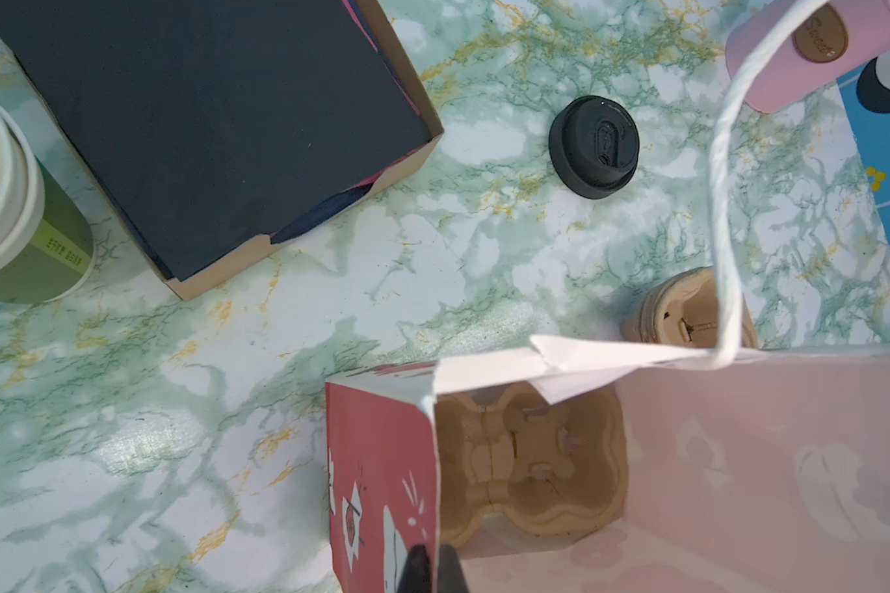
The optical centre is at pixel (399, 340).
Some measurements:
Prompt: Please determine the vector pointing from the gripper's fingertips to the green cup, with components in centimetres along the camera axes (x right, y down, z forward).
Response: (-18.7, -8.7, 12.6)

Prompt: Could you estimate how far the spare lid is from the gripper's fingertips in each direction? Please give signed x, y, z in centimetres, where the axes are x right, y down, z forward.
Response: (15.7, -20.1, 30.6)

